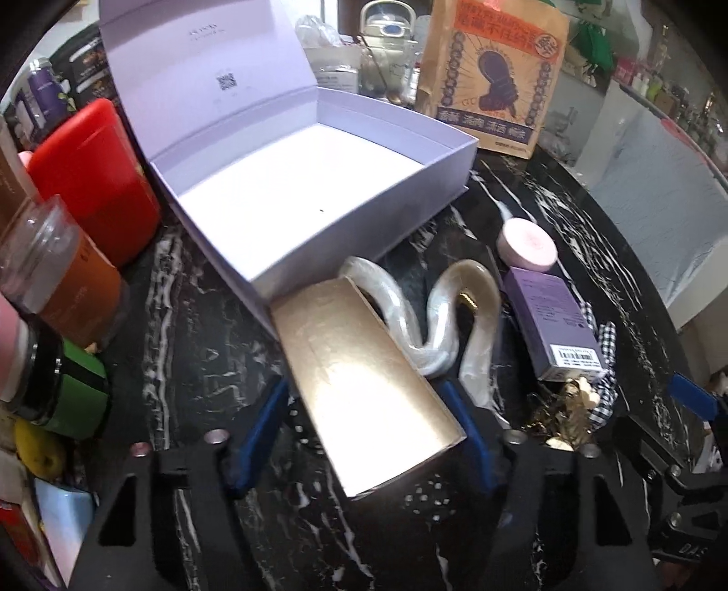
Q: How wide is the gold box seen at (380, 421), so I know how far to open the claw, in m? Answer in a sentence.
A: That'd be about 0.042 meters.
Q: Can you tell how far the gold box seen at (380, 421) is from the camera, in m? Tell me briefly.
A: Around 0.089 meters.
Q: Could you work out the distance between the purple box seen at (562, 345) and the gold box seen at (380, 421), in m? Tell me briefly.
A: Somewhere around 0.109 meters.
